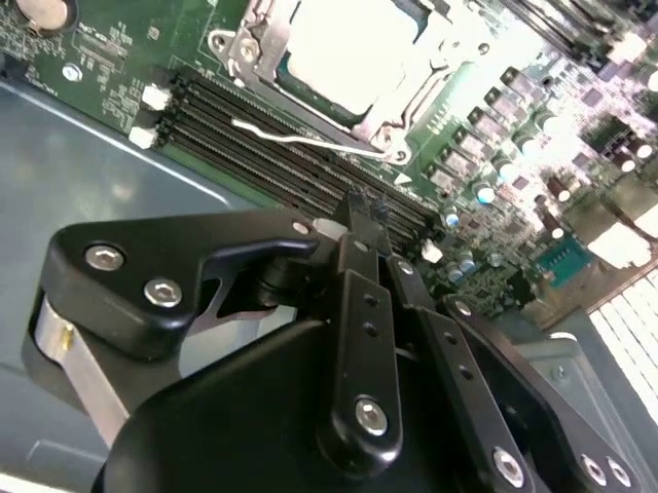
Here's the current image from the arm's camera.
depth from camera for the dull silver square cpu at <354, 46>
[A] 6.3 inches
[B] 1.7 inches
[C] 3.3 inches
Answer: [A] 6.3 inches
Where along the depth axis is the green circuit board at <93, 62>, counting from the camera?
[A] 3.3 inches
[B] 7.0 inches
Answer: [B] 7.0 inches
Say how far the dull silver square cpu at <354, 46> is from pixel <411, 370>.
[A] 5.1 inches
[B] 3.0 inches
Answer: [A] 5.1 inches
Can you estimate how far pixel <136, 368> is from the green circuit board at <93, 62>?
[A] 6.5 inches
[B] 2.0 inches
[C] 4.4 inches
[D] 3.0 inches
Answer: [A] 6.5 inches
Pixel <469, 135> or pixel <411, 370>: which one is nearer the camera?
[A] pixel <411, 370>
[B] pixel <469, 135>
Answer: [A] pixel <411, 370>
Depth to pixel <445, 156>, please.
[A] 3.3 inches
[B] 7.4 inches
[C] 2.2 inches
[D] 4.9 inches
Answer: [B] 7.4 inches
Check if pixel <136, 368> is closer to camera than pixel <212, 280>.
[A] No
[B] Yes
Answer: [B] Yes
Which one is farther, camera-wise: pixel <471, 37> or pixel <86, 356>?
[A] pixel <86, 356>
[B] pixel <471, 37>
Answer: [B] pixel <471, 37>
